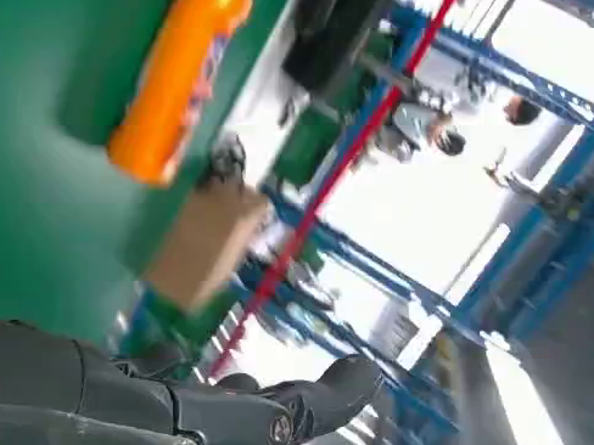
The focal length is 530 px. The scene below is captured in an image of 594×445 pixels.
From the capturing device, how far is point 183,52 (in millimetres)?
540

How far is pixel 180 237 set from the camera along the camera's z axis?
957 mm

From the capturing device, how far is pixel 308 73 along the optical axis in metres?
1.06

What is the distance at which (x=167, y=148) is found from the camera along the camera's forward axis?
57.7 centimetres

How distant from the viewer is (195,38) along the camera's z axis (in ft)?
1.76

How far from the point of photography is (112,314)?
94.5cm

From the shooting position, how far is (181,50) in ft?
1.77

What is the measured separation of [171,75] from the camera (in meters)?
0.54
